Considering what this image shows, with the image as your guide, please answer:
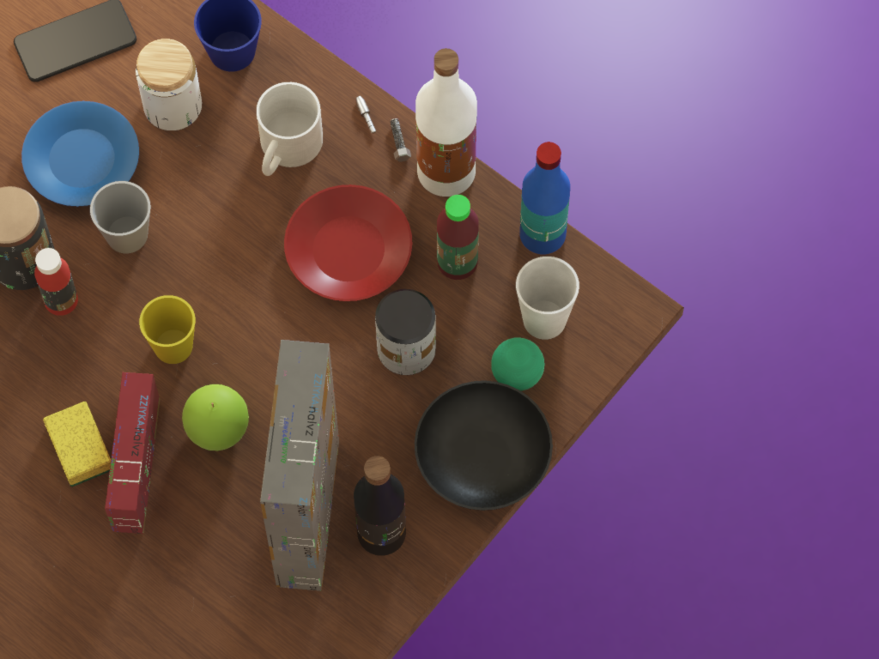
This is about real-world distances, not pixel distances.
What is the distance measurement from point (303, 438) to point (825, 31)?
1.775m

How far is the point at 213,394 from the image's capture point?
3.364 meters

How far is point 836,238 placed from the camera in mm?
4397

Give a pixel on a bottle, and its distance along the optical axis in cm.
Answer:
(55,282), 339.9 cm

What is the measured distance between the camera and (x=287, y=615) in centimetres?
332.9

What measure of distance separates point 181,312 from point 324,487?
1.113 ft

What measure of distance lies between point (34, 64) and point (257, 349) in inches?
19.92

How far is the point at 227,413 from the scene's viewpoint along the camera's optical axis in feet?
11.006

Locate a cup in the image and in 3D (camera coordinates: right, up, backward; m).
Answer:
(122,215), at (-0.409, 0.147, -3.531)

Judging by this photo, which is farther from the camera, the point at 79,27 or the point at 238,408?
the point at 79,27

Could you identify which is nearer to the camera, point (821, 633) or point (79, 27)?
point (79, 27)

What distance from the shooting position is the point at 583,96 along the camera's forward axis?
4499 millimetres

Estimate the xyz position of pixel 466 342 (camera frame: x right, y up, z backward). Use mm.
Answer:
(34, -17, -3469)

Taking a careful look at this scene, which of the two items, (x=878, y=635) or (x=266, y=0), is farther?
(x=266, y=0)

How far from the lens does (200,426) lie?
11.003ft

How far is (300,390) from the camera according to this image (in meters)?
3.104

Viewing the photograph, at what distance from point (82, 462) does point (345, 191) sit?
0.492 metres

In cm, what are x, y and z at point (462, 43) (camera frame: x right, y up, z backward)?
(3.8, 47.5, -453.8)

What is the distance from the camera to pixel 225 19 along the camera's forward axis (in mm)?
3618
